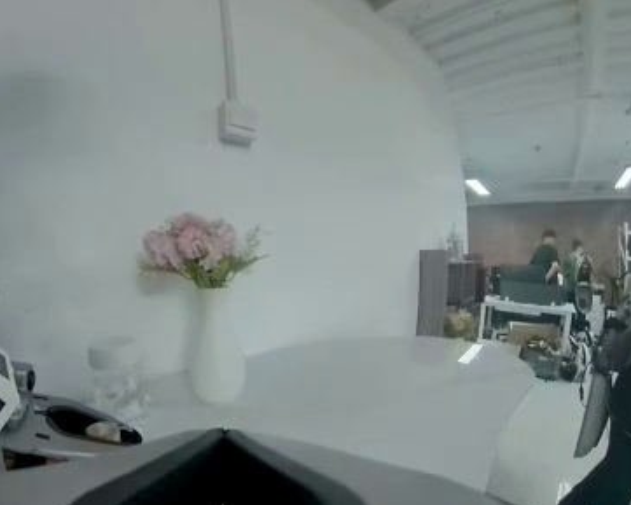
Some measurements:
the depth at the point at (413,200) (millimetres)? 1379 mm or so.
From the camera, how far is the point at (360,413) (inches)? The point at (360,413) sits about 16 in away.
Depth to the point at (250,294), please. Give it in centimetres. I'd say 64 cm.
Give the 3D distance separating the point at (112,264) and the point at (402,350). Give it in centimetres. Looks like 78 cm.
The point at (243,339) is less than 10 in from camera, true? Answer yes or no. No
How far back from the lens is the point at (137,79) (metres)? 0.46 m from the camera.
